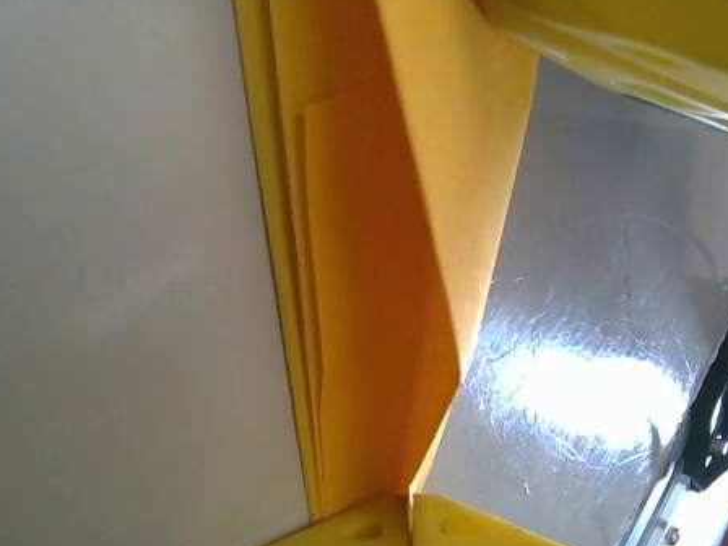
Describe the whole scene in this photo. Folded, layered orange-yellow paper, resembling an open envelope, runs down the middle of the view to a pair of yellow gripper fingers at the bottom. A plain pale grey surface fills the left side, and a scratched, shiny metallic surface with a bright glare is on the right. A glossy yellow object pokes in at the top right, and part of something black shows at the right edge.
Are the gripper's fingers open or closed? The gripper is closed, with its yellow fingertips together at the bottom.
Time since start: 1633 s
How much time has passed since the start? 1633 s
distance from camera to the paper seen at (x=384, y=228)? Spell it out. seven centimetres
Lining up with the paper seen at (x=384, y=228) — what's the left/right and up/down move for the gripper? Spell it out. left by zero centimetres, up by five centimetres
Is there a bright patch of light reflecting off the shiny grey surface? Yes, there is.
